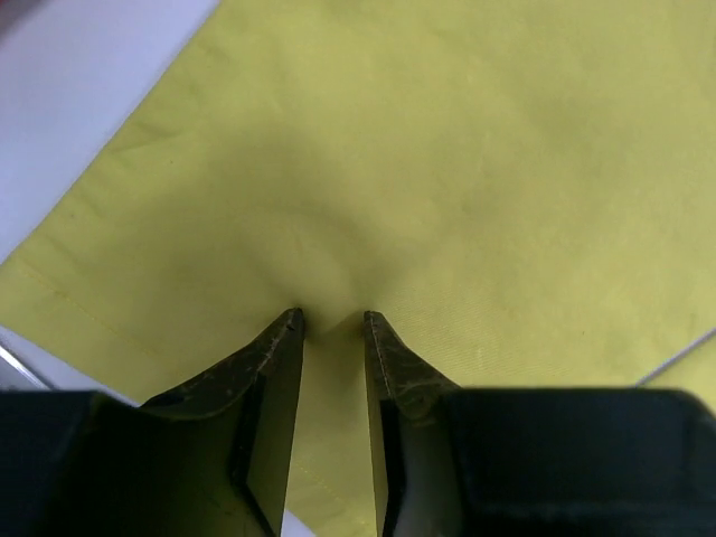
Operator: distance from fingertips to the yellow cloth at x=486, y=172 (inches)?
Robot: 2.7
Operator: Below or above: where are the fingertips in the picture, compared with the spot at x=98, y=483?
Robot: above
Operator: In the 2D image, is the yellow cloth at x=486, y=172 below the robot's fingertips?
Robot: no
